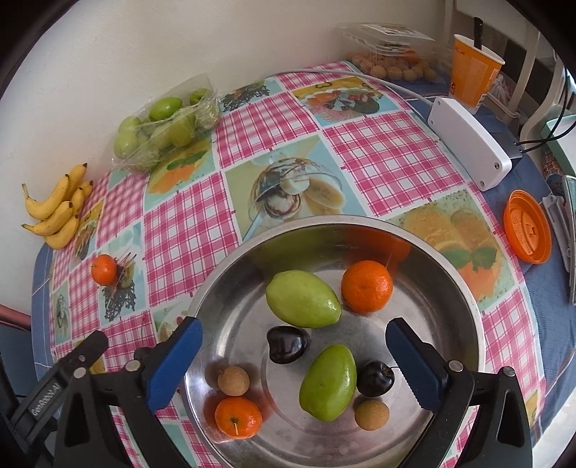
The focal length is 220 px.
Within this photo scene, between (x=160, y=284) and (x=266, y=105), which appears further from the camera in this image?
(x=266, y=105)

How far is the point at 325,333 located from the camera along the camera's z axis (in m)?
0.164

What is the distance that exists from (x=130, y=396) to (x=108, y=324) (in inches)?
10.06

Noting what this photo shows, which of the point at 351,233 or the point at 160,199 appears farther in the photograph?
the point at 160,199

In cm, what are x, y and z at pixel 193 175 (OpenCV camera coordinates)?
(-12.2, -9.6, 24.1)

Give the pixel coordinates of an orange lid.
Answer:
(527, 232)

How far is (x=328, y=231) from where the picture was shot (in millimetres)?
160

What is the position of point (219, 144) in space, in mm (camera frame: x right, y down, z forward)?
(-94, -141, 251)

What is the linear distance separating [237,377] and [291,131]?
0.840 feet

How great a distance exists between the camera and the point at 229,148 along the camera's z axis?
0.797 ft

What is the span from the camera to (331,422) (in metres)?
0.139

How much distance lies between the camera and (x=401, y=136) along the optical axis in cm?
20.6

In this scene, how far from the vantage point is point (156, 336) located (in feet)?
0.625

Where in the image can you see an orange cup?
[471,71]

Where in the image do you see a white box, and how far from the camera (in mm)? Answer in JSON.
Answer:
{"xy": [467, 143], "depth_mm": 161}

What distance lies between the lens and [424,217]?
0.175 meters

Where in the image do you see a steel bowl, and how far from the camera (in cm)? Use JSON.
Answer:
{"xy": [464, 288], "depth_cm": 12.1}

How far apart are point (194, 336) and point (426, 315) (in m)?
0.162

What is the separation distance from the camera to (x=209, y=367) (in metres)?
0.158

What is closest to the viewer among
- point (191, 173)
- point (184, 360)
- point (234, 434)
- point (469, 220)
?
point (184, 360)

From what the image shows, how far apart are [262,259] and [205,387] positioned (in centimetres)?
11.9
